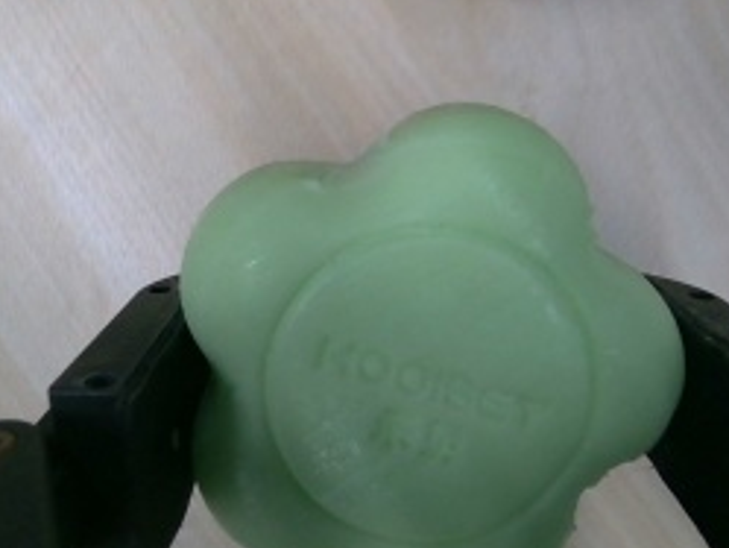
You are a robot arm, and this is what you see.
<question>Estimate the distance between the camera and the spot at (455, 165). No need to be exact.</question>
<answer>I'd say 7 centimetres.</answer>
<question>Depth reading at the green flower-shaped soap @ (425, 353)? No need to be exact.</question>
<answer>7 centimetres.</answer>
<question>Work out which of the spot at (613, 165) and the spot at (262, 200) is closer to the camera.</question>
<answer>The closer one is the spot at (262, 200).</answer>
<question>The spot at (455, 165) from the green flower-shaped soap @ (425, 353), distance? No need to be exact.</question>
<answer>About 2 centimetres apart.</answer>
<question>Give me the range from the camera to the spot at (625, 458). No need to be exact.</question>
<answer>7 centimetres or so.</answer>
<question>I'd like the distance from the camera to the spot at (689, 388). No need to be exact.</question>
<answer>The spot at (689, 388) sits about 8 centimetres away.</answer>
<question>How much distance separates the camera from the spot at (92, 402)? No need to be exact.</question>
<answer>6 centimetres, roughly.</answer>
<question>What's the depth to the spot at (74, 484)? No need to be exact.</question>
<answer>Approximately 7 centimetres.</answer>
